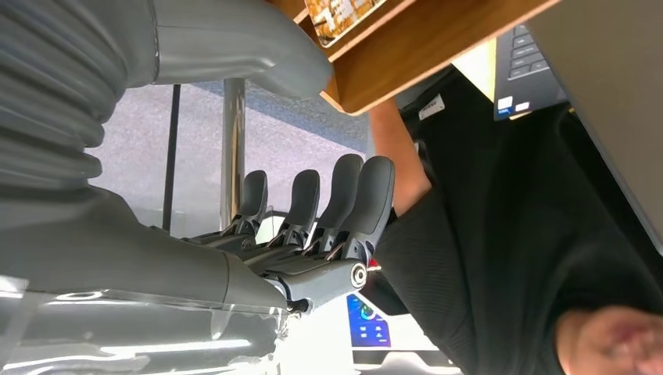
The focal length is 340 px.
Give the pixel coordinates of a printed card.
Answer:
[345, 12]

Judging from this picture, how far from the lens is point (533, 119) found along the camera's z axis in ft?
1.673

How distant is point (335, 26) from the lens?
0.148 metres

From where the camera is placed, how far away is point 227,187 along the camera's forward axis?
982 mm
